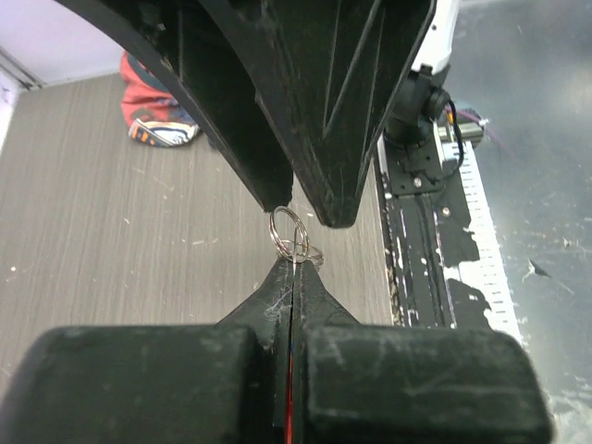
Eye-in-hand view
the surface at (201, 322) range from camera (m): 0.492
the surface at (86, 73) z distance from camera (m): 0.781
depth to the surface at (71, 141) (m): 0.671
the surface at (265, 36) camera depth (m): 0.081
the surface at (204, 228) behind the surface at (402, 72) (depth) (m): 0.430
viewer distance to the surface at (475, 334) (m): 0.035
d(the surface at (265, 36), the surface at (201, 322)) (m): 0.464
